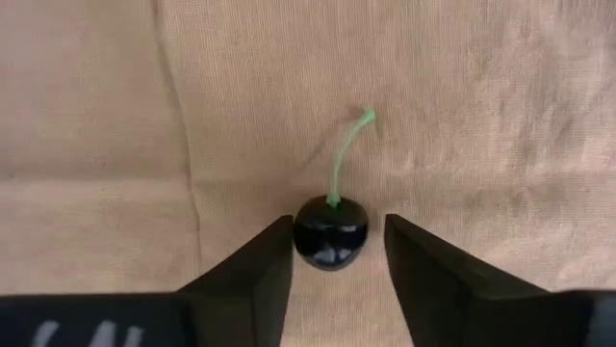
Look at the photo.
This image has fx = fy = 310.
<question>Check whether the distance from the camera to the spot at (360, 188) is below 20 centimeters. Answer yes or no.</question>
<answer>Yes.</answer>
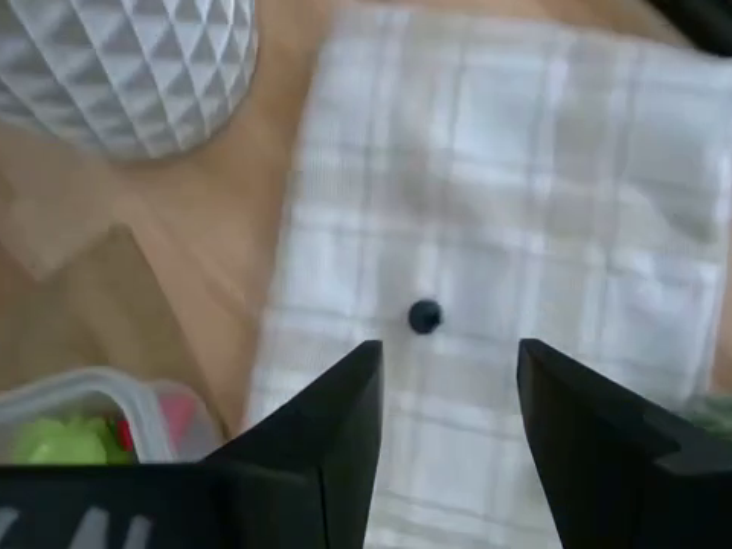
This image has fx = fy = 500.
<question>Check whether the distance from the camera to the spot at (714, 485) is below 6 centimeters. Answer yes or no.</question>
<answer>Yes.</answer>
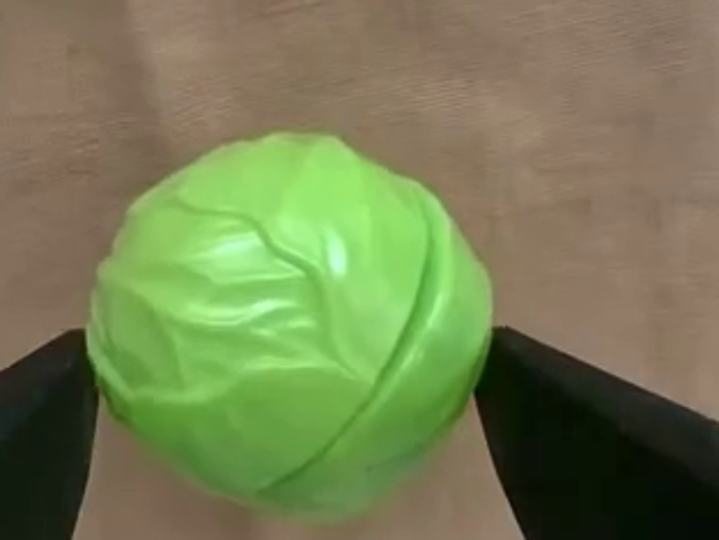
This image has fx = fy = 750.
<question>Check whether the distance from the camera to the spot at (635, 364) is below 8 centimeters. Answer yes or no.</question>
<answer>No.</answer>
